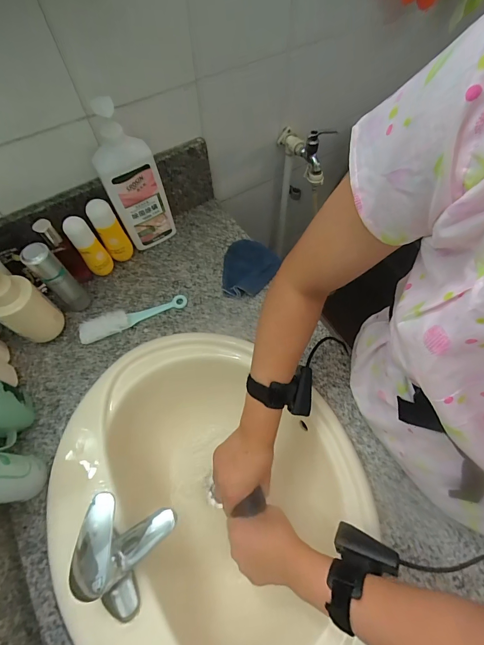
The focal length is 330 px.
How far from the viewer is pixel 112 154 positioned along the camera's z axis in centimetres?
50.0

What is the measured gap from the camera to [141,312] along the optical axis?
632 mm

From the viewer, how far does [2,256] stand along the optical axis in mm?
558

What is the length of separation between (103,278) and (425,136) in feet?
2.010

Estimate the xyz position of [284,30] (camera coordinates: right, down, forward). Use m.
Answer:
(0.062, -0.427, 0.455)

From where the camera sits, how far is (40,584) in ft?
1.549

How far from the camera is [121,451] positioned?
0.533 m

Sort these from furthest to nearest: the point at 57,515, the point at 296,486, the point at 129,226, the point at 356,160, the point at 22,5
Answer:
the point at 129,226, the point at 296,486, the point at 57,515, the point at 22,5, the point at 356,160

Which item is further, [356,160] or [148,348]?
[148,348]

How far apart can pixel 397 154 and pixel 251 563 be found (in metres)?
0.469

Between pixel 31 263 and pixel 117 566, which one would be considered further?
pixel 31 263

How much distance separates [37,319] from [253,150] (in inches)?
22.05

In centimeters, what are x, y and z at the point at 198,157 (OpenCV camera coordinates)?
(-8.7, -33.2, 64.3)

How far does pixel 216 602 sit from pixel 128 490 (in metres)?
0.198

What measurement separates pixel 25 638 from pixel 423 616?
450mm

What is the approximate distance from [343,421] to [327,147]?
2.218 ft

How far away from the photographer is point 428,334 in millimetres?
249

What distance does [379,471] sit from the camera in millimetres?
514

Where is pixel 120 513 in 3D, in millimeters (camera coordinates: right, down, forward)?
(-175, 274, 501)

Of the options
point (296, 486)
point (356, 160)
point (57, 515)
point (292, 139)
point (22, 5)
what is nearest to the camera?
point (356, 160)

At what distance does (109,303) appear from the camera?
649 mm

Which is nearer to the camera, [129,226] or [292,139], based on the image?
[129,226]

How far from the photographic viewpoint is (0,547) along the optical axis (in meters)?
0.462
